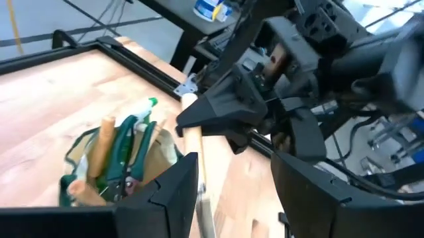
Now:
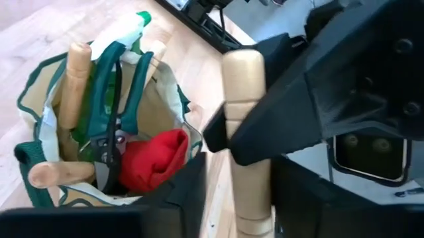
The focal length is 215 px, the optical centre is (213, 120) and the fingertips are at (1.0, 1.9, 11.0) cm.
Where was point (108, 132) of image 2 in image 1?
[121, 177]
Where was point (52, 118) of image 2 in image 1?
[86, 162]
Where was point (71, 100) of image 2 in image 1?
[99, 153]
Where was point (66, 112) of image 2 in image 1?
[95, 163]
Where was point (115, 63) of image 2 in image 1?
[130, 129]
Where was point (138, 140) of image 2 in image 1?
[142, 186]
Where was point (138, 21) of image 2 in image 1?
[148, 103]
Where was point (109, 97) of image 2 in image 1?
[124, 155]
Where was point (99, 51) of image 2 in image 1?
[120, 122]
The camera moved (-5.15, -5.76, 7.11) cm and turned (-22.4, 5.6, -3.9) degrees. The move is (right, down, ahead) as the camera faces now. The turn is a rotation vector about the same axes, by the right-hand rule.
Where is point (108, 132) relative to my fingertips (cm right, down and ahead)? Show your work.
In image 1: (121, 177)
Lens distortion: small
Corrected for the turn = (121, 177) rotated by (22.4, -5.6, 3.9) degrees = (96, 85)
Parallax in y = 85 - 132 = -47 px
Pixels from centre = 85 - 120 = -35 px
Depth = (focal length * move down - pixels from centre * move ahead) / parallax = (215 * (-5.76) - (-35) * 7.11) / (-47) = (-1238.4 - (-248.85)) / (-47) = -989.55 / (-47) = 21.1 cm
Right of the camera = (x - centre x) * depth / focal length = (108 - 213) * 21.1 / 215 = -10.3 cm
Down from the camera = (y - centre y) * depth / focal length = (132 - 120) * 21.1 / 215 = 1.2 cm
From the fingertips = (right, down, depth) - fingertips = (-10.3, 1.2, 21.1) - (1.0, 1.9, 11.0) = (-11.3, -0.7, 10.1) cm
If I closed now, would that point be between the fingertips? no
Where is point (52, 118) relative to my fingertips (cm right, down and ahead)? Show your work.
In image 1: (86, 162)
Lens distortion: small
Corrected for the turn = (86, 162) rotated by (22.4, -5.6, 3.9) degrees = (55, 67)
Parallax in y = 67 - 118 = -51 px
Pixels from centre = 67 - 120 = -53 px
Depth = (focal length * move down - pixels from centre * move ahead) / parallax = (215 * (-5.76) - (-53) * 7.11) / (-51) = (-1238.4 - (-376.83)) / (-51) = -861.57 / (-51) = 16.9 cm
Right of the camera ≈ -12.8 cm
Down from the camera ≈ -0.2 cm
From the fingertips = (right, down, depth) - fingertips = (-12.8, -0.2, 16.9) - (1.0, 1.9, 11.0) = (-13.8, -2.1, 5.9) cm
If I closed now, would that point be between the fingertips? no
